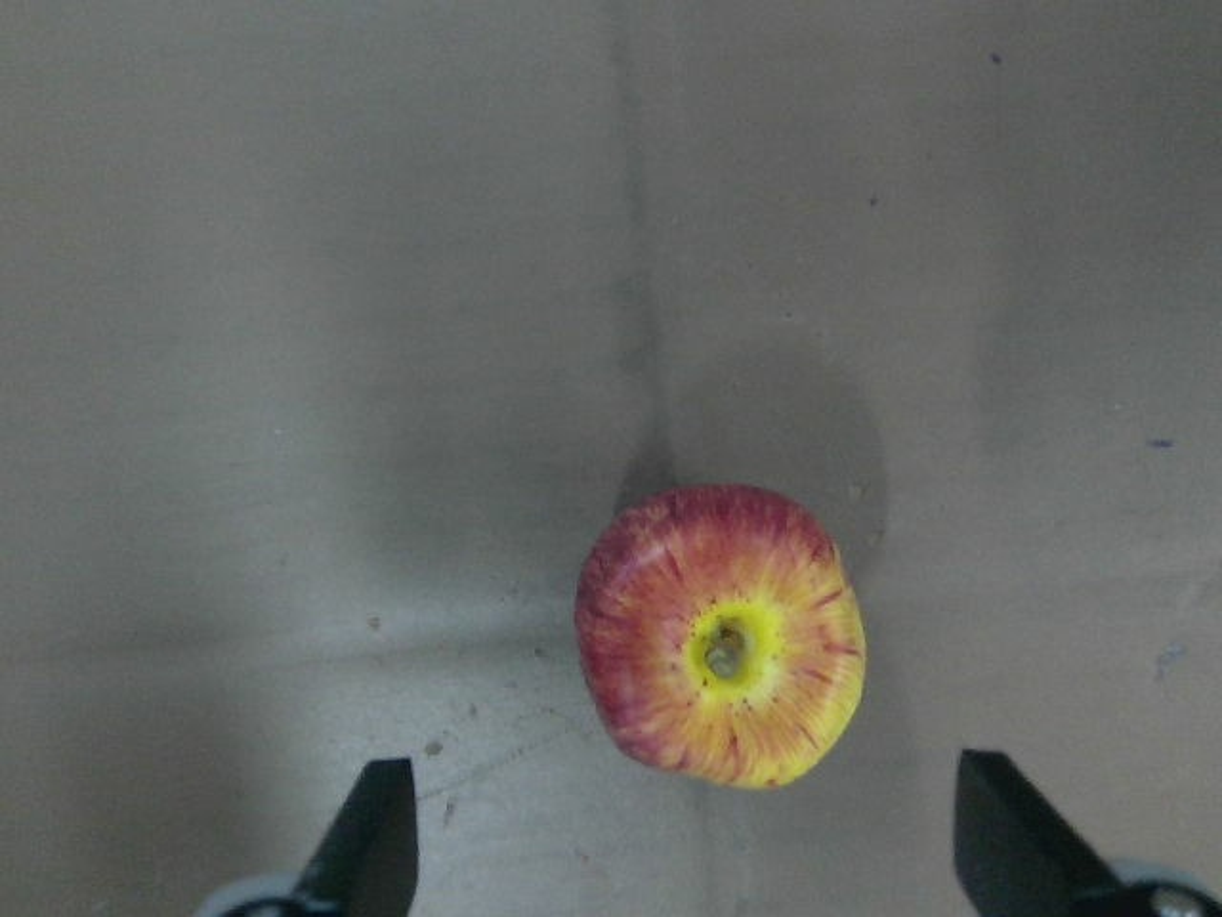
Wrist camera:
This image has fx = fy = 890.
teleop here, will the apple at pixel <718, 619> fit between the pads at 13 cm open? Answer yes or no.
yes
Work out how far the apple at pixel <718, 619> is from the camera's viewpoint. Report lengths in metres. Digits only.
0.188
